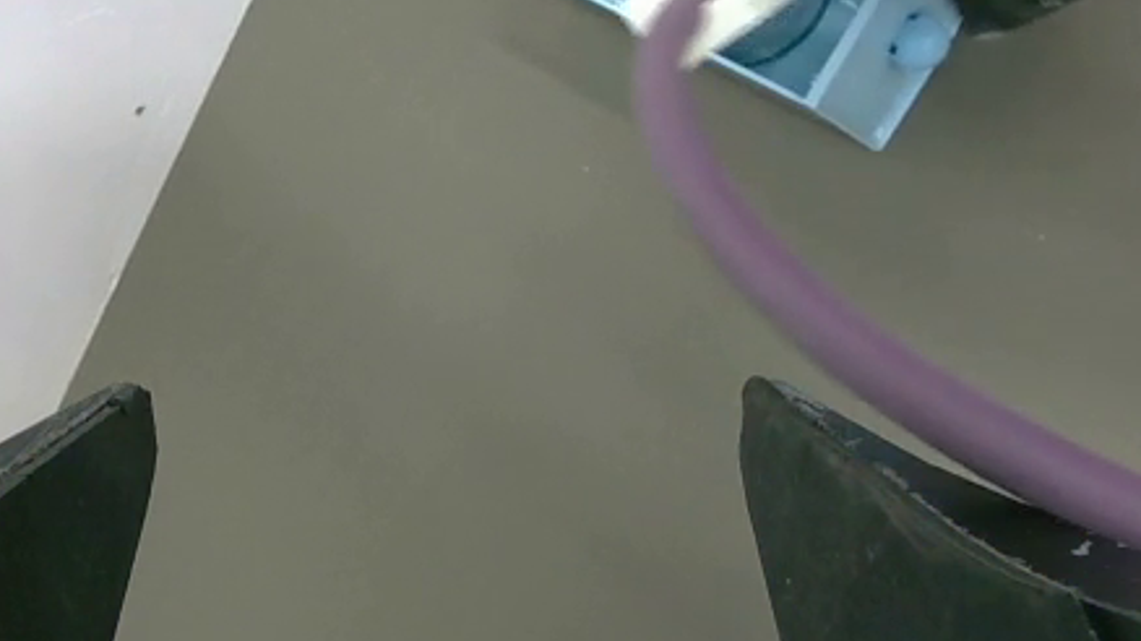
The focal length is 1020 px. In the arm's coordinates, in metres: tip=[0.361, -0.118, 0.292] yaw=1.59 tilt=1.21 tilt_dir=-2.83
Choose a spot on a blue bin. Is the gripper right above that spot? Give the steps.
Blue bin: pixel (853, 53)
Going straight down, the gripper lands at: (920, 474)
Error right in the image ≈ 0.012 m, ignoring height (the point only appears left of the landing spot because of the viewpoint)
Error up in the image ≈ 0.126 m
Image right, in the arm's axes = (cos(yaw), sin(yaw)) = (cos(1.59), sin(1.59)) = (-0.019, 1.000)
Image up, in the arm's axes = (-sin(yaw), cos(yaw)) = (-1.000, -0.019)
Move = error right · image right + error up · image up = 0.012 · (-0.019, 1.000) + 0.126 · (-1.000, -0.019) = (-0.126, 0.010) m
Goal = tip + move = (0.361, -0.118) + (-0.126, 0.010) = (0.235, -0.108) m
Distance to move = √((-0.126)² + 0.010²) = 0.126 m
Lined up (within 0.02 m)? 0.126 ≥ 0.02, so no
